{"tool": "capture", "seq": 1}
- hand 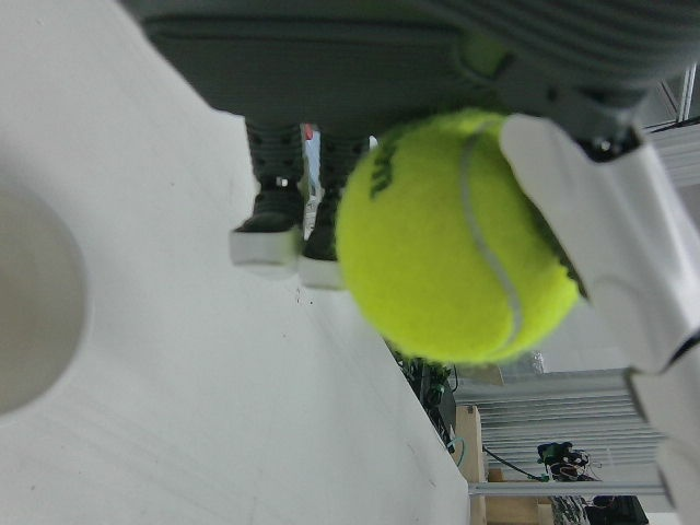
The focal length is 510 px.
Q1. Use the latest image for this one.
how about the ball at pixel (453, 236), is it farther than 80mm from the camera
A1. yes

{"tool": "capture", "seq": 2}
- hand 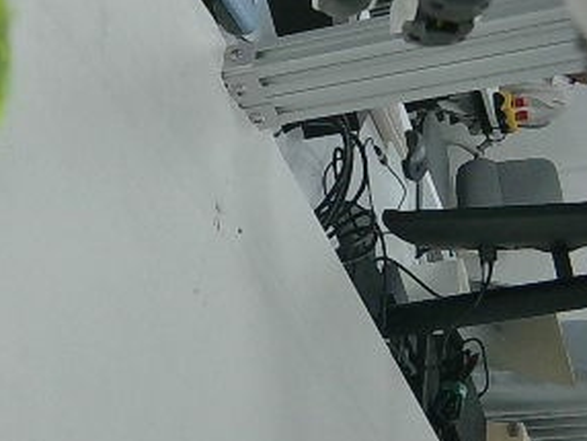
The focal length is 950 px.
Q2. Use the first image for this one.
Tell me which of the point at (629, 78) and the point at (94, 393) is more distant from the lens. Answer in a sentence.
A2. Between the point at (629, 78) and the point at (94, 393), the object deeper in the scene is the point at (94, 393).

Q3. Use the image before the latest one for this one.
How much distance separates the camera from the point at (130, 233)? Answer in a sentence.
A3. The point at (130, 233) lies at roughly 379mm from the camera.

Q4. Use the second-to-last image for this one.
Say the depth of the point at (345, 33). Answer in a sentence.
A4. The range from the camera to the point at (345, 33) is 86mm.

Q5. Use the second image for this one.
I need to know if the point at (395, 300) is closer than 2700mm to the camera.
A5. yes

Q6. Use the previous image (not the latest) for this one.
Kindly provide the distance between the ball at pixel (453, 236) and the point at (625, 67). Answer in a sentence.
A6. In the real scene, the ball at pixel (453, 236) and the point at (625, 67) are separated by 40mm, point to point.

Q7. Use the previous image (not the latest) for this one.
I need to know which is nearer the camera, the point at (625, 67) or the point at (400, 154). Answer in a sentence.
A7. Out of the point at (625, 67) and the point at (400, 154), closest to the camera is the point at (625, 67).

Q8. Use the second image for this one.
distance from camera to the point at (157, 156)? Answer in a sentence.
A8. The point at (157, 156) lies at roughly 573mm from the camera.

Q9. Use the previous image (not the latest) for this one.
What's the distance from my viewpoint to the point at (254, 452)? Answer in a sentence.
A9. From where the picture was taken, the point at (254, 452) is about 494mm away.

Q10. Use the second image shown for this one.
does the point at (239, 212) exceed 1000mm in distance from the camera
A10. no

